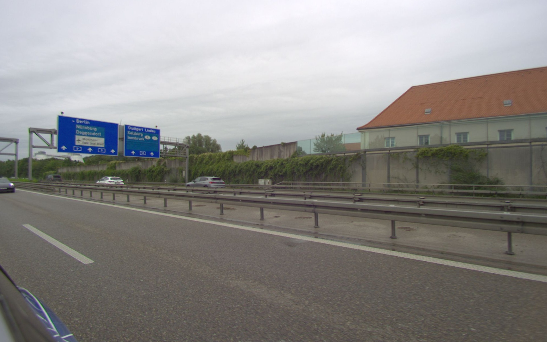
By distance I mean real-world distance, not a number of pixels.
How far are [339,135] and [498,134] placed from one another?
70.3 ft

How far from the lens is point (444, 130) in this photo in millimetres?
27635

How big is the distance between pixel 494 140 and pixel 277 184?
2386cm

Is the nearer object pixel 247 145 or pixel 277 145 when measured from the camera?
pixel 277 145

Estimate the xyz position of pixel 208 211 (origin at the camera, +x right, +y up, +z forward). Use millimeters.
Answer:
(-2401, -1594, 11225)

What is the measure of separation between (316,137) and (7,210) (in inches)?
1527

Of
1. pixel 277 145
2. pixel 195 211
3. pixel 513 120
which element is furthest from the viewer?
pixel 277 145

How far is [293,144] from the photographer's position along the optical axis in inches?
1467

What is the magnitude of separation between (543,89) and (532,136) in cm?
910

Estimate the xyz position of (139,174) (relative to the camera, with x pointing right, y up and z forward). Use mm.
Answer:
(-35175, -1276, 77096)

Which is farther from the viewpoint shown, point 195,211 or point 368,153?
point 368,153

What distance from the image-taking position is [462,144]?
2315 centimetres

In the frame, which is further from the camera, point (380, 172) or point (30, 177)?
point (30, 177)

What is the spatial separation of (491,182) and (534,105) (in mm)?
9631

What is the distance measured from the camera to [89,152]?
155 feet

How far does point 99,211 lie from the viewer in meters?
11.6

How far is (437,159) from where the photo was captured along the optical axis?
2425 cm

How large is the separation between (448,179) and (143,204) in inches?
899

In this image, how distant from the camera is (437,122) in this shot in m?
27.6

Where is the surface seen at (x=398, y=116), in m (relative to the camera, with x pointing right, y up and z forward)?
(14.25, 5.69, 31.21)

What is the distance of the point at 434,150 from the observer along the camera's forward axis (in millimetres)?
23825

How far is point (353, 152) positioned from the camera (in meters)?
30.0

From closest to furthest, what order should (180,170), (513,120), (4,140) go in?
1. (513,120)
2. (4,140)
3. (180,170)
